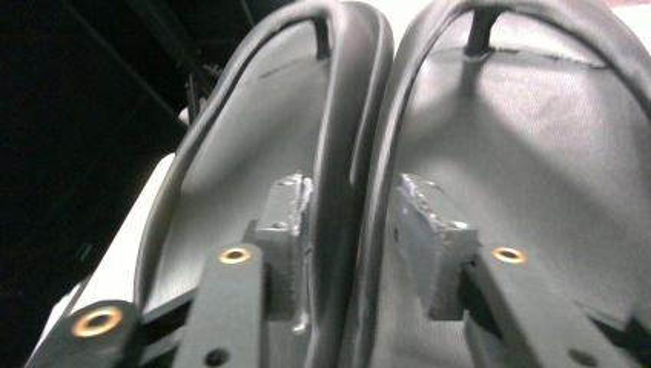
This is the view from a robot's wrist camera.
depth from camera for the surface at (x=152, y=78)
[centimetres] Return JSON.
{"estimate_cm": 125.6}
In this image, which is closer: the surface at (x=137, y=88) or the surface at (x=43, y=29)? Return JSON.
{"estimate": "surface at (x=43, y=29)"}
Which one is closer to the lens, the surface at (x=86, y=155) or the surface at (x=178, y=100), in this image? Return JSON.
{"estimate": "surface at (x=86, y=155)"}
